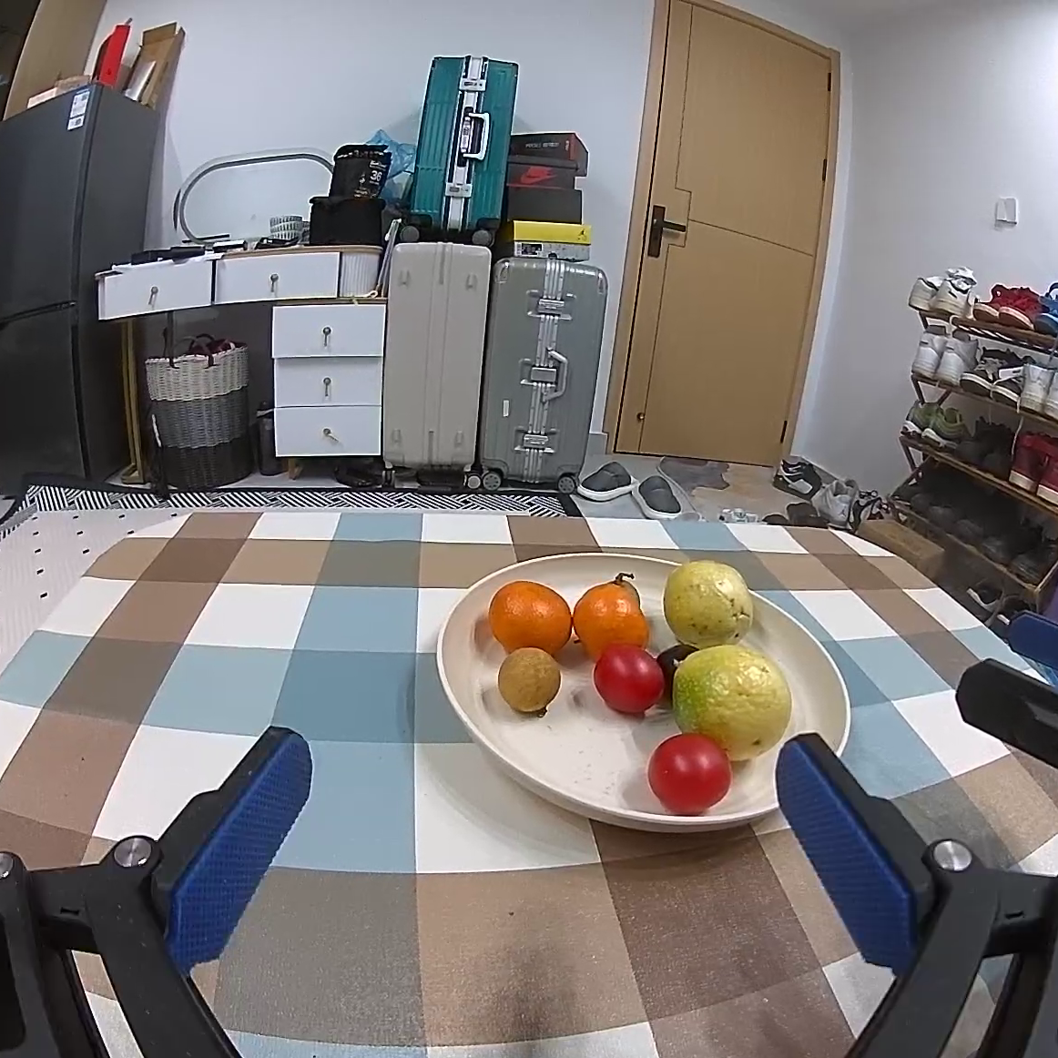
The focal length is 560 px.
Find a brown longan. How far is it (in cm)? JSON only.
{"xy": [529, 679], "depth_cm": 27.9}
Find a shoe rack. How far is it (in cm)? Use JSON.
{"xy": [1005, 429], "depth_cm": 135.2}
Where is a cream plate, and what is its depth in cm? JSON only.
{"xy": [818, 670], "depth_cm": 30.9}
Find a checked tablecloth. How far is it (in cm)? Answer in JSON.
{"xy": [268, 638], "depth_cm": 31.9}
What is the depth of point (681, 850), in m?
0.22
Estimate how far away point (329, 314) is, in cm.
167.3
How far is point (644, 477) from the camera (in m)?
2.40
